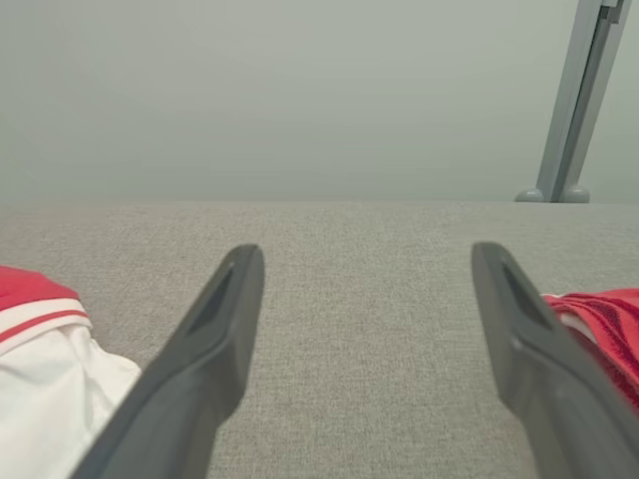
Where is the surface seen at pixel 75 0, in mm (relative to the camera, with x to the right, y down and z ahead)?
(-273, -270, 612)

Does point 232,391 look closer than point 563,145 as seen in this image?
Yes

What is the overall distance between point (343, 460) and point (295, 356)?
64mm

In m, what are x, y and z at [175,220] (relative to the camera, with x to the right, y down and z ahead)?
(-0.106, -0.014, 0.410)

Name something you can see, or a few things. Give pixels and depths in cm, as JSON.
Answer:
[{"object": "plain pale wall", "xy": [231, 5], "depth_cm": 60.9}, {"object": "grey post", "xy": [589, 58], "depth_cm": 63.5}]

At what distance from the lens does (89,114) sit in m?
0.684

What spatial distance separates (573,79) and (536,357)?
0.680m

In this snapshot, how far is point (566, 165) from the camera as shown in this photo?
0.719 metres

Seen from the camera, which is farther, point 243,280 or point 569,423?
point 243,280

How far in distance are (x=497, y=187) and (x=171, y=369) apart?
2.329ft

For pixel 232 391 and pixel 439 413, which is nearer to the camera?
pixel 232 391

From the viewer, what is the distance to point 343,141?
694 mm

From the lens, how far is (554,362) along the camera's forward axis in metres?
0.074

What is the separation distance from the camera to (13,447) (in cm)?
21.1

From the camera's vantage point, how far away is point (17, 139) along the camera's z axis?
0.704m

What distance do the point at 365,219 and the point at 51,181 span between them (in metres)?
0.510

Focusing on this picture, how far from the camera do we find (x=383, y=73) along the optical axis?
644mm

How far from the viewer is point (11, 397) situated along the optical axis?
0.733 feet
